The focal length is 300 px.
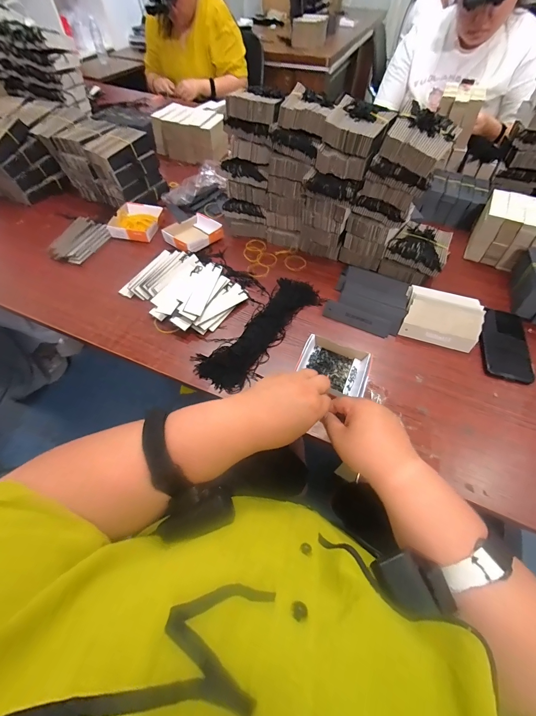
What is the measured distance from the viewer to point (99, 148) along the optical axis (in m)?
0.711

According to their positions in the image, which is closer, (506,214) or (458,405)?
(458,405)

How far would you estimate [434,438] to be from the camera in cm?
46.0

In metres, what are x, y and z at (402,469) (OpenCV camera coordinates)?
(0.133, 0.110, 0.297)

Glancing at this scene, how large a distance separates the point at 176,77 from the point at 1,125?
1.115 m

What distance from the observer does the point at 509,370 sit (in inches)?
20.44

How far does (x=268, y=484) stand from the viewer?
891 mm

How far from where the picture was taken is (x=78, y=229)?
2.291 ft

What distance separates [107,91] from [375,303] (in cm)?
161.6

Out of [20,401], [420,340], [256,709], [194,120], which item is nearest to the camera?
[256,709]

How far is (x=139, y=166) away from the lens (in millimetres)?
762

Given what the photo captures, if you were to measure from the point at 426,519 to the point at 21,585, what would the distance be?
31.4cm

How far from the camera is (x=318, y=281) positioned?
0.654 meters

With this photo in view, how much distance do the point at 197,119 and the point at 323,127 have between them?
592 mm

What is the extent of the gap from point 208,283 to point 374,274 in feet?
1.210

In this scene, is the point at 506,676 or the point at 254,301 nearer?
the point at 506,676

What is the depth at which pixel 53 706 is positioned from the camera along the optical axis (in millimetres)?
138

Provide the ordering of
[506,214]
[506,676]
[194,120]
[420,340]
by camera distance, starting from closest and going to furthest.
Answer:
[506,676], [420,340], [506,214], [194,120]

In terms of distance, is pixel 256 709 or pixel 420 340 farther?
pixel 420 340

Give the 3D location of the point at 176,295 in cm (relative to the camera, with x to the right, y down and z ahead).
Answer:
(-17.8, -12.1, 58.2)

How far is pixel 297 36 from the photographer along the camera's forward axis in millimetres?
1576

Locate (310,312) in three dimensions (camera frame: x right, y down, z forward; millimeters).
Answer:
(86, -91, 602)

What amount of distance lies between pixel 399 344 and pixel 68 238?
2.457 feet
